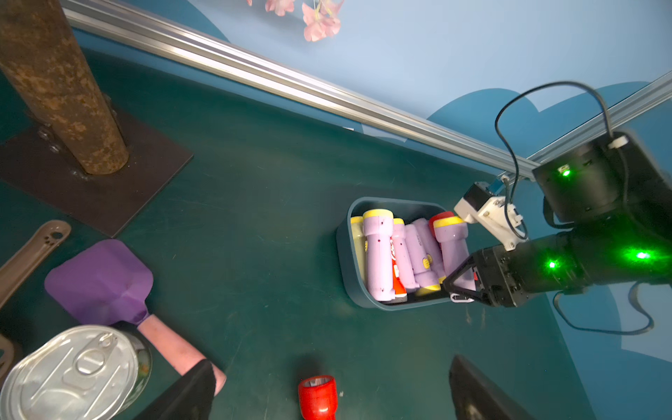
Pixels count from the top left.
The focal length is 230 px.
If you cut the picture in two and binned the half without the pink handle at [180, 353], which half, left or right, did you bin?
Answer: right
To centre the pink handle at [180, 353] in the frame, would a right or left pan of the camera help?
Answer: left
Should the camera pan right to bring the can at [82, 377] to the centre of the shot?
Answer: no
